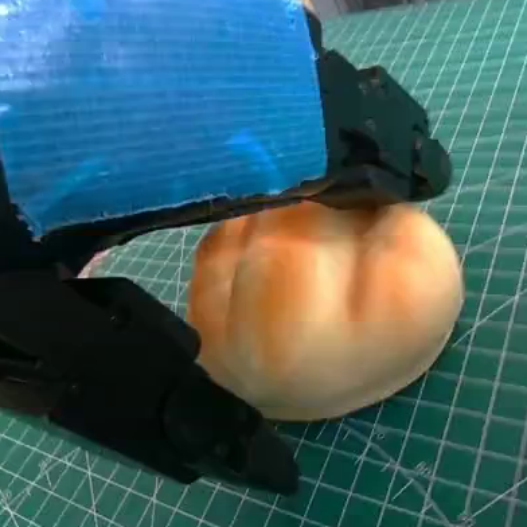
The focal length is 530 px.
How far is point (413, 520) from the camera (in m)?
0.123
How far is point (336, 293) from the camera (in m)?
0.122
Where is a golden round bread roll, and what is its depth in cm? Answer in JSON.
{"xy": [321, 305], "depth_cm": 12.0}
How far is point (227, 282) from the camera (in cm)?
13.2
